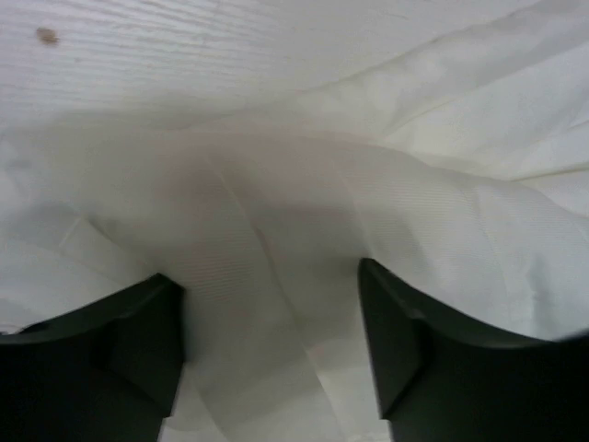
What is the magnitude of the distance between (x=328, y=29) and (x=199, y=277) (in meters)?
0.118

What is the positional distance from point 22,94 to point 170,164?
0.231 ft

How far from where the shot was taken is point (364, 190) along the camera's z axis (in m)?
0.129

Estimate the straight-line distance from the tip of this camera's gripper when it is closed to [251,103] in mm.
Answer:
71

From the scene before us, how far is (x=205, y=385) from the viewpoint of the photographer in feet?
0.444

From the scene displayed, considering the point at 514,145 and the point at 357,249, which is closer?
the point at 357,249

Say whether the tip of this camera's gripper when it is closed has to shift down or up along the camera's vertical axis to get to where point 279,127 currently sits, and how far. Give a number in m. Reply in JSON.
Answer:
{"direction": "up", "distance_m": 0.061}

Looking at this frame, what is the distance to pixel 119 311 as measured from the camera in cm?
8.9

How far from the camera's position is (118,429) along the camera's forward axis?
8.5 centimetres

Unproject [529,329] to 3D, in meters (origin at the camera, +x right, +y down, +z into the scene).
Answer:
(0.129, 0.057, 0.196)

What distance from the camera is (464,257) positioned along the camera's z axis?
0.149m

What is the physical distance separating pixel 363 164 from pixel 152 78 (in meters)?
0.090

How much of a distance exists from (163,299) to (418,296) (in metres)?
0.076

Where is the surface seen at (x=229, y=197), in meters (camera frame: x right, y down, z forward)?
(-0.021, -0.009, 0.116)

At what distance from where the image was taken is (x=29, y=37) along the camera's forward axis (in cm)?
12.7

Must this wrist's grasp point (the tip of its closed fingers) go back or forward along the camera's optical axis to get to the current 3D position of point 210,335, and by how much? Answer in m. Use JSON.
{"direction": "back", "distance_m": 0.025}

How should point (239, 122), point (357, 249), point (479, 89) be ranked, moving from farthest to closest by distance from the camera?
1. point (479, 89)
2. point (239, 122)
3. point (357, 249)

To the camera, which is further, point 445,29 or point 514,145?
point 514,145

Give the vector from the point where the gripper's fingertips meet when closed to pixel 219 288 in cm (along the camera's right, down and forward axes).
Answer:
(-1.9, 0.4, -3.1)

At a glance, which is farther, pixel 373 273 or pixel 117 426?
pixel 373 273

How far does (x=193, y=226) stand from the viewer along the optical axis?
0.370 ft

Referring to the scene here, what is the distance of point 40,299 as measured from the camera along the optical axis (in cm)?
15.9

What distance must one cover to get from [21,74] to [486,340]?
16.8 centimetres

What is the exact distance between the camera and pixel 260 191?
119 mm

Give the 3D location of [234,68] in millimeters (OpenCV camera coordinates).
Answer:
(-25, -66, 149)

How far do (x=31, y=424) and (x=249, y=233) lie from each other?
0.239ft

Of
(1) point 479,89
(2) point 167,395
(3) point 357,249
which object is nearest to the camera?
(2) point 167,395
